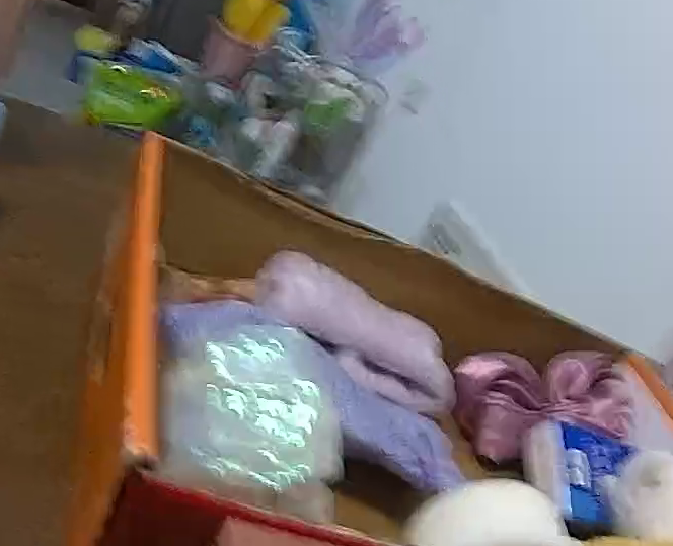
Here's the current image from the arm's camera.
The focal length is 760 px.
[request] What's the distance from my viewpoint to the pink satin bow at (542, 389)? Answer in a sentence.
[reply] It's about 402 millimetres away.
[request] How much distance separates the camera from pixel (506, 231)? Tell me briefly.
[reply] 1415 millimetres, roughly.
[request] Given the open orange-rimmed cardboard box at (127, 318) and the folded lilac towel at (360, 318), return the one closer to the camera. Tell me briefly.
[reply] Should be the open orange-rimmed cardboard box.
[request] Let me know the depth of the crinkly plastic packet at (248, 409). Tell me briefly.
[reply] Looks like 222 millimetres.
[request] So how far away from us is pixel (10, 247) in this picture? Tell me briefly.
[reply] Somewhere near 332 millimetres.
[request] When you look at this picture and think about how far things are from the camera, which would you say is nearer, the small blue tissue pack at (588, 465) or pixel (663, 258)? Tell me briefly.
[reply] the small blue tissue pack at (588, 465)
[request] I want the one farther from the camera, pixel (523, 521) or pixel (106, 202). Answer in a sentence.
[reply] Pixel (106, 202) is further.
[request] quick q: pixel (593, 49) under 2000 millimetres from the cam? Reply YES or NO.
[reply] YES
